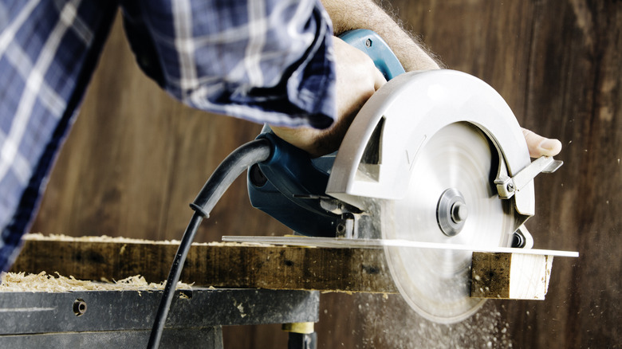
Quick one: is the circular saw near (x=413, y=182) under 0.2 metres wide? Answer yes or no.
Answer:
no
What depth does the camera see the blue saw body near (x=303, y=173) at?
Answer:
about 78.3 centimetres
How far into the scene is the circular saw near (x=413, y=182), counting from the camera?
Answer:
about 75.1 centimetres
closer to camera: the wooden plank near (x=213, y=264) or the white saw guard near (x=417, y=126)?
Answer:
the white saw guard
